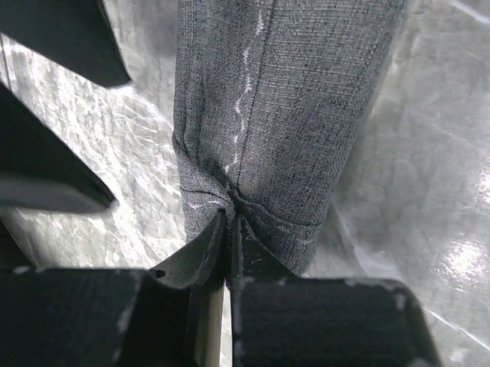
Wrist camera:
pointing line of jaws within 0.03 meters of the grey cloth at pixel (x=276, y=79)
No.
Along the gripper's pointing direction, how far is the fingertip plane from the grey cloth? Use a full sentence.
Along where the gripper points, the separation between its tips and the grey cloth is 0.033 meters.
